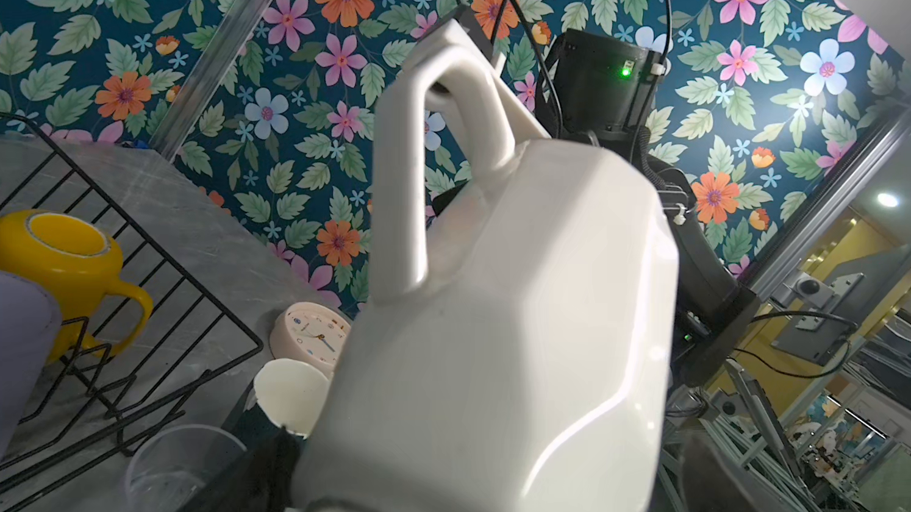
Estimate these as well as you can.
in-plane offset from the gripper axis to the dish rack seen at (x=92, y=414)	0.338 metres to the left, 0.209 metres down
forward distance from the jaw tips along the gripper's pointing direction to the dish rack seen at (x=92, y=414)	0.192 metres
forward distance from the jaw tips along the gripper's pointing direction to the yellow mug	0.203 metres
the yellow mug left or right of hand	Left
